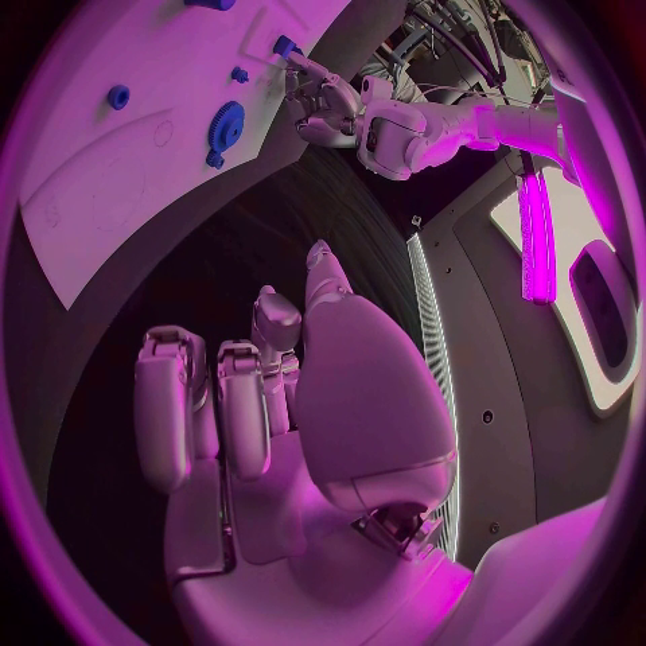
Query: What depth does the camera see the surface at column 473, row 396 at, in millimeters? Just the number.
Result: 1109
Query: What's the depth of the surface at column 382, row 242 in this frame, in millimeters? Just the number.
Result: 1951
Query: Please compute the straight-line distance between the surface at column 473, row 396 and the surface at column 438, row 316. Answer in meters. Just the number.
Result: 0.816
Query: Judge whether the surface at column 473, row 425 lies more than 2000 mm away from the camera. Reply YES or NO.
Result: NO.
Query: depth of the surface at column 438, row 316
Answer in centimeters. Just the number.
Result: 172.9
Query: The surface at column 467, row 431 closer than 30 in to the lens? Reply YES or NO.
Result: NO.
